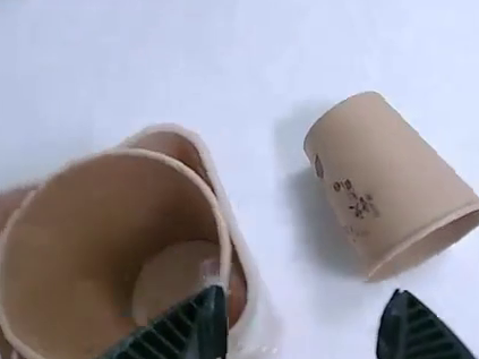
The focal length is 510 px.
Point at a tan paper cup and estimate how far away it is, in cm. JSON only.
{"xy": [402, 206], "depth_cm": 24.5}
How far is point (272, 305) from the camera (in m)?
0.324
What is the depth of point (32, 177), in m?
0.367
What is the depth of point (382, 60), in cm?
33.9
